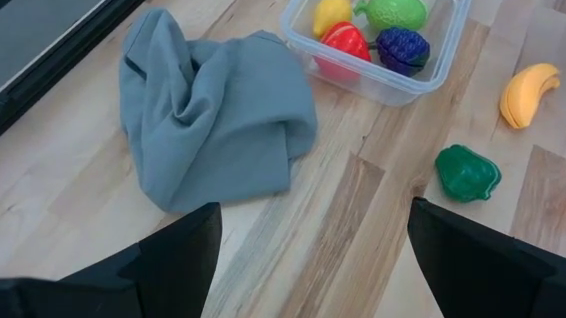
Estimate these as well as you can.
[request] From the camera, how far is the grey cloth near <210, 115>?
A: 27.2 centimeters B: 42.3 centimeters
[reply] A: 27.2 centimeters
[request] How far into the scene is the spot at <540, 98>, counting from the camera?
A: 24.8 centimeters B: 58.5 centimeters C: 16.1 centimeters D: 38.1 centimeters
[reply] D: 38.1 centimeters
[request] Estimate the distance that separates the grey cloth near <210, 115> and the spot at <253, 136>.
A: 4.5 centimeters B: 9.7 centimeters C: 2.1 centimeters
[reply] A: 4.5 centimeters
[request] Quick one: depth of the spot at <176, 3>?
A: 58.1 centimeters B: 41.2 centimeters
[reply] B: 41.2 centimeters
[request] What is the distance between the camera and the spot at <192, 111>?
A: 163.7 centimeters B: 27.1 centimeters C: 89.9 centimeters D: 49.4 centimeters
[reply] B: 27.1 centimeters
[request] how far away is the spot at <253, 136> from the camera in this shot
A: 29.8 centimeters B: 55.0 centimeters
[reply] A: 29.8 centimeters
